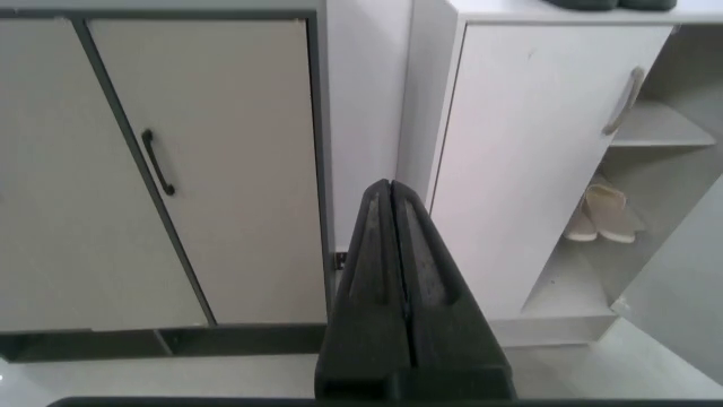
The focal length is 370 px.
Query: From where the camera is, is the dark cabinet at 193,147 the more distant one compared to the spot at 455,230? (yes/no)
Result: No.
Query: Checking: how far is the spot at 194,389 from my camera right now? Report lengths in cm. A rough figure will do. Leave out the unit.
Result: 93
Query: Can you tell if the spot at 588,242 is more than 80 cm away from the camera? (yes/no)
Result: Yes.
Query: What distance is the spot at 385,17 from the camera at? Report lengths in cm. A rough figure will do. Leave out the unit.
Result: 73
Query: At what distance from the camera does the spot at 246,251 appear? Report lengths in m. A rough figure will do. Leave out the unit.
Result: 0.71
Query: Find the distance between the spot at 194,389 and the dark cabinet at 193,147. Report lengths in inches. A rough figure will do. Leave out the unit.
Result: 27
